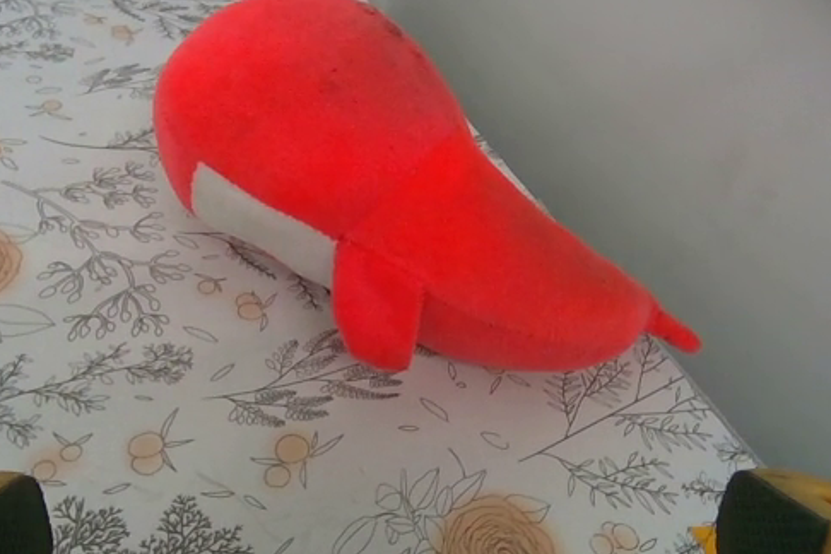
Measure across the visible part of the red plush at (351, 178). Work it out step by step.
True span ≈ 17.3 cm
Opposite edges: (202, 23), (535, 369)
Span in pixels = sqrt((535 - 202)^2 + (369 - 23)^2) = 480 px
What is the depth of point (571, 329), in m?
0.240
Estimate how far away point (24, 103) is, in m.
0.319
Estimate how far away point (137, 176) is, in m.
0.303
